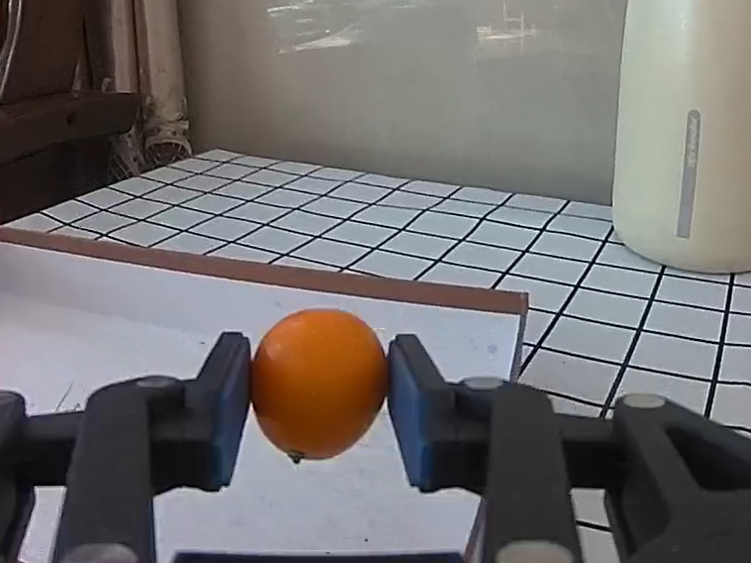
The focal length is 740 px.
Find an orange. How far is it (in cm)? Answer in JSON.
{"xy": [318, 373], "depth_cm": 12.5}
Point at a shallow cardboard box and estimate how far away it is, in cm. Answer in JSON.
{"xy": [43, 315], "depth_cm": 40.6}
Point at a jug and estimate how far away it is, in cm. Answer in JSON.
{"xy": [714, 15], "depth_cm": 39.0}
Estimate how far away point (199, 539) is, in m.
0.240
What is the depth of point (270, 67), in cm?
75.8
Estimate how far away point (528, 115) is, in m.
0.615
